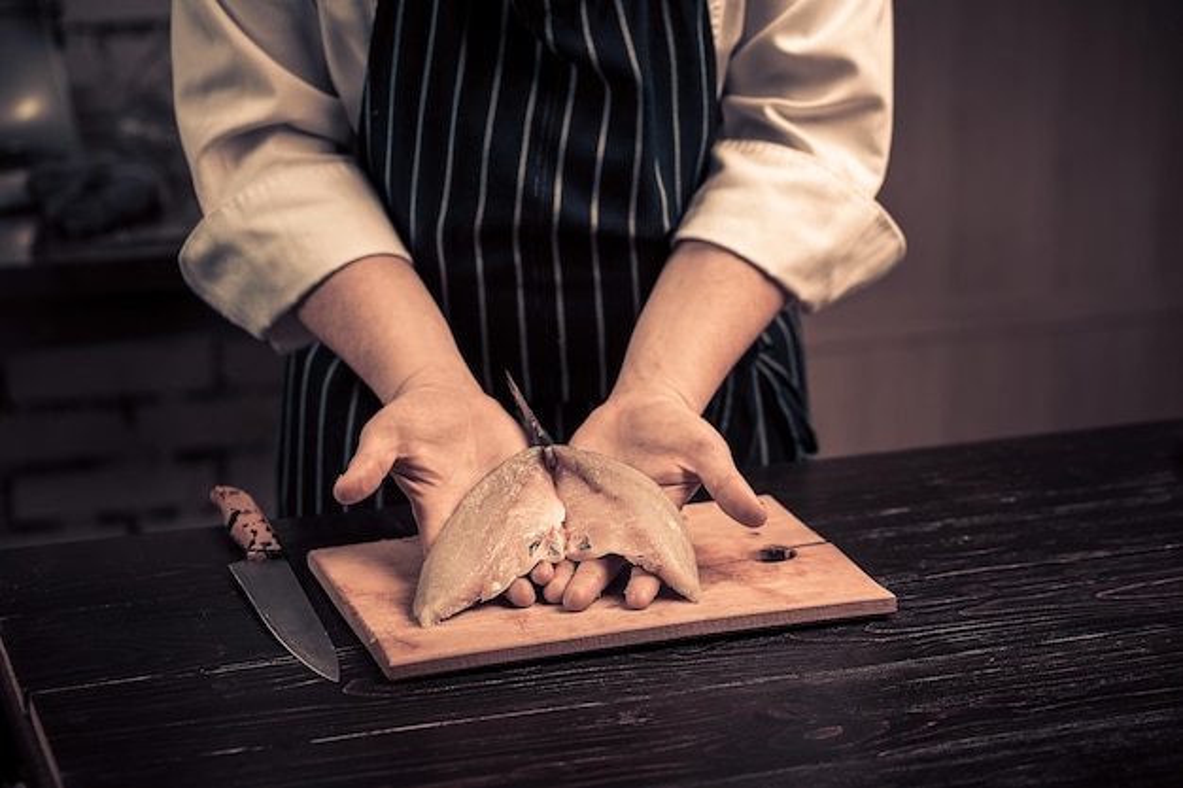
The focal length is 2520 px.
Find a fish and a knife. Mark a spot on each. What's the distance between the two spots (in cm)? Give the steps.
Fish: pixel (552, 526), depth ≈ 245.6 cm
Knife: pixel (274, 582), depth ≈ 249.8 cm
Gap across the image ≈ 28.2 cm
Depth gap = 249.8 − 245.6 = 4.2 cm
Total distance = √(gap across the image² + depth gap²) = √(28.2² + 4.2²) = 28.5 cm
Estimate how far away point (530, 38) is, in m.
2.906
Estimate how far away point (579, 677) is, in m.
2.284
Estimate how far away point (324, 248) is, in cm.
287.5
